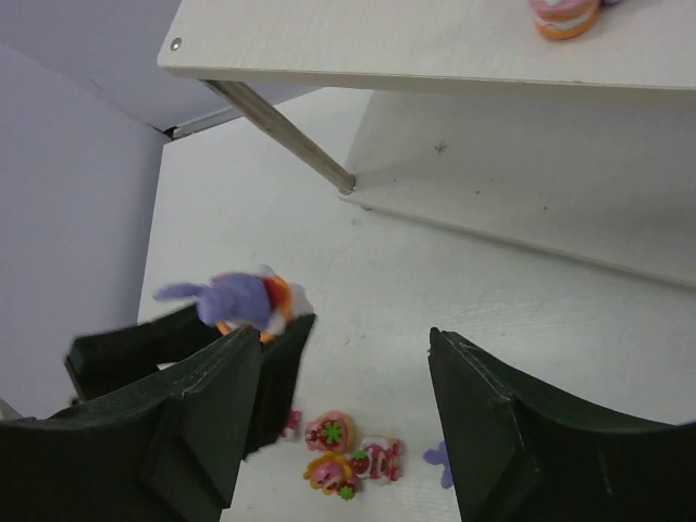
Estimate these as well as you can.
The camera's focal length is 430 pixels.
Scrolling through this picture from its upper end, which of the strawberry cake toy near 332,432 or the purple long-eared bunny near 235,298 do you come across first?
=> the purple long-eared bunny
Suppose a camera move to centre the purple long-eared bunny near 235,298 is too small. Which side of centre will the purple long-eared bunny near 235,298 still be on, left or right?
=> left
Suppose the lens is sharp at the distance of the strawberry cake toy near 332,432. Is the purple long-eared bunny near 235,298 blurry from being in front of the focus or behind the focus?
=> in front of the focus
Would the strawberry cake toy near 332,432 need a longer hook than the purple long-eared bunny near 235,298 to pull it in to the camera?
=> yes
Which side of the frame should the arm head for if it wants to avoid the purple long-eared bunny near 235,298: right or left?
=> right
